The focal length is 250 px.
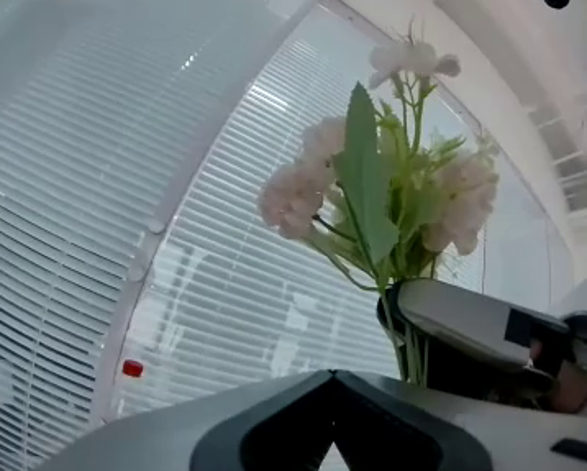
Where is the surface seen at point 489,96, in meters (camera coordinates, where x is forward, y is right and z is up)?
(1.293, 1.318, 1.016)

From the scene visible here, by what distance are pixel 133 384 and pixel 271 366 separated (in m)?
0.278

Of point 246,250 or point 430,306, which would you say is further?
point 246,250

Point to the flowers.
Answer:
[384,187]

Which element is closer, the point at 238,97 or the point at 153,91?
the point at 153,91

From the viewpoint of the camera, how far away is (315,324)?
54.8 centimetres

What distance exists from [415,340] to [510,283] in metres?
1.248

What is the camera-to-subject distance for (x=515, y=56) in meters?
1.333

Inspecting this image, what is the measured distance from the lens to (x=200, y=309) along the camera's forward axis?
18.66 inches

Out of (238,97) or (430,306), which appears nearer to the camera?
(430,306)

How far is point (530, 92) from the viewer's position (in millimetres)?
1490

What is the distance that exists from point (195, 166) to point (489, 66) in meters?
2.460

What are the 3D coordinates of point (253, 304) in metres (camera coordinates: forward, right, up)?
(0.513, -0.087, -0.144)

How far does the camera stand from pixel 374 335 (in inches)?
23.36

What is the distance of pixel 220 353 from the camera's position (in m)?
0.466

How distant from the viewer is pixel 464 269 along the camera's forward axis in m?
0.766

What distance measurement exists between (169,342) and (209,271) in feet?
0.518

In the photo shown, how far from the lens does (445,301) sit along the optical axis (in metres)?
0.110
